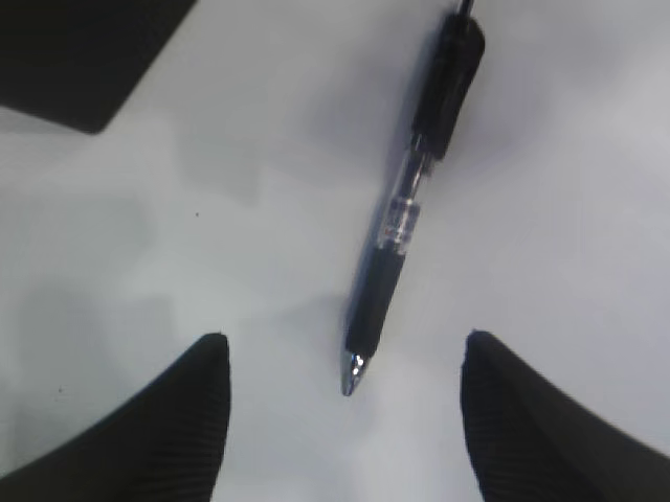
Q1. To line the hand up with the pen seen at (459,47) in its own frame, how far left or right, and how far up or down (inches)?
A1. Move 1.5 inches right and 2.7 inches up.

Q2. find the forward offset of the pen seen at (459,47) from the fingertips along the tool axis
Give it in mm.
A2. 84 millimeters or so.

